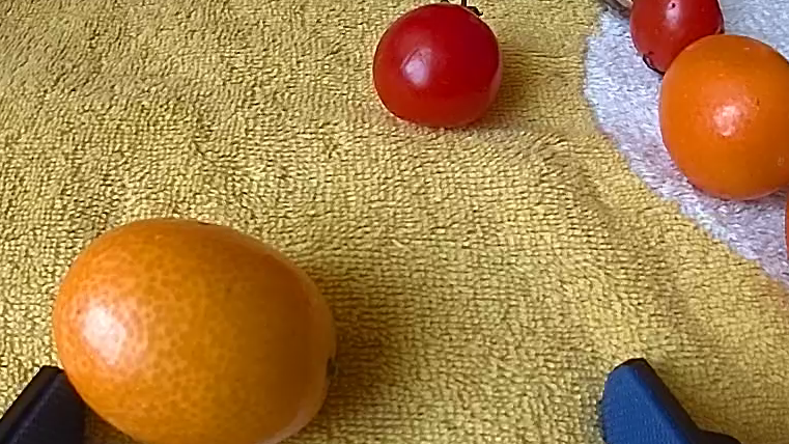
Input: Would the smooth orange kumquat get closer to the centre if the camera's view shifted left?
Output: yes
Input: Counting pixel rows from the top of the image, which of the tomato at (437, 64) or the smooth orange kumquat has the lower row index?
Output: the tomato
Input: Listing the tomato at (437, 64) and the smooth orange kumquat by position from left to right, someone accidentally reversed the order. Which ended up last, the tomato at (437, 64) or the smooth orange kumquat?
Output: the smooth orange kumquat
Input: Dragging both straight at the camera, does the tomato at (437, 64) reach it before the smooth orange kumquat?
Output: no
